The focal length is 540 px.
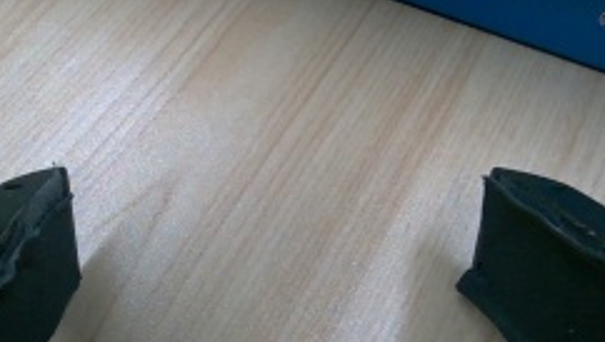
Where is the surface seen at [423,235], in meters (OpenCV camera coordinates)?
(0.023, 0.013, 0.109)

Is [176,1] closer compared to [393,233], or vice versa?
[393,233]

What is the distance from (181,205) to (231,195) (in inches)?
0.40

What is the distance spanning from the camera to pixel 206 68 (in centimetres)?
12.3

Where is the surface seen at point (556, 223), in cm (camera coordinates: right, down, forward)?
(3.5, 0.7, 7.9)

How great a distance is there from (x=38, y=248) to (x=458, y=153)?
8.5cm

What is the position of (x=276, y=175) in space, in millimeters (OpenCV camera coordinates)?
(-6, 1, 112)

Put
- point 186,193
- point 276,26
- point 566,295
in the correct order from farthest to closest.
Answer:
point 276,26 → point 186,193 → point 566,295

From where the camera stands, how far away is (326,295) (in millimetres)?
100

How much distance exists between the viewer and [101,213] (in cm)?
10.3

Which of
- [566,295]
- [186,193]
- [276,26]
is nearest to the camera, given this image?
[566,295]

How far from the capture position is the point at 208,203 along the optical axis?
10.7 centimetres

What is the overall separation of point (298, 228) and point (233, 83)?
37 millimetres

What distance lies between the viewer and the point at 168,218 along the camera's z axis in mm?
104

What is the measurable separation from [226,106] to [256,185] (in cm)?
2.1

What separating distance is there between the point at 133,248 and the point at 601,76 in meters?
0.111

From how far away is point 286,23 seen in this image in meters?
0.132

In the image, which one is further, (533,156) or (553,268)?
(533,156)

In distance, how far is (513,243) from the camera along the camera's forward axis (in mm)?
87

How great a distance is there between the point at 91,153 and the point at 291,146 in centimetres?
4.2

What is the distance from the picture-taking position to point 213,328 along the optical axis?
0.095 metres

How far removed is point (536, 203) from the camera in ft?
0.277
